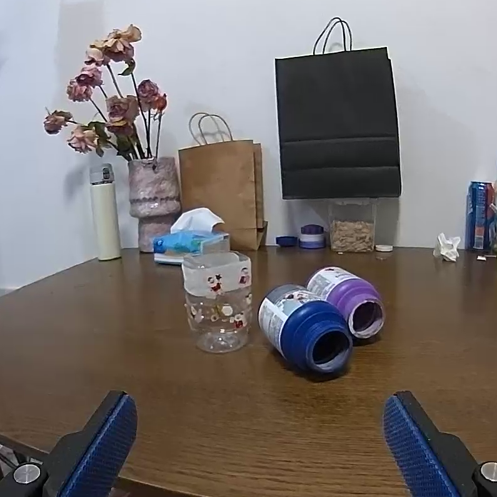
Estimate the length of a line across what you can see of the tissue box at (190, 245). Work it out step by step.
Actual span ≈ 16.1 cm
Edge pixels: (153, 252), (228, 239)
Apparent span = √((228 − 153)² + (252 − 239)²) = 76 px
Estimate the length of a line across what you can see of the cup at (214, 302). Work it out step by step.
Actual span ≈ 6.4 cm
Edge pixels: (186, 305), (251, 300)
Apparent span = √((251 − 186)² + (305 − 300)²) = 65 px
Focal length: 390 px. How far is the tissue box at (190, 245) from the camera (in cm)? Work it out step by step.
Distance = focal length × actual span / apparent span = 390 × 16.1 / 76 = 82.6 cm
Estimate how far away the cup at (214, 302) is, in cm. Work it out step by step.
Distance = focal length × actual span / apparent span = 390 × 6.4 / 65 = 38.4 cm
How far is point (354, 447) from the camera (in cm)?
23.2
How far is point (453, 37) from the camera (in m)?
0.690
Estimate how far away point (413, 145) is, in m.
0.805
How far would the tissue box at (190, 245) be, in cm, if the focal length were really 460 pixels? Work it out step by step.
Distance = focal length × actual span / apparent span = 460 × 16.1 / 76 = 97.4 cm
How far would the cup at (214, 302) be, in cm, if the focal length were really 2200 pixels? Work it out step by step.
Distance = focal length × actual span / apparent span = 2200 × 6.4 / 65 = 216.6 cm
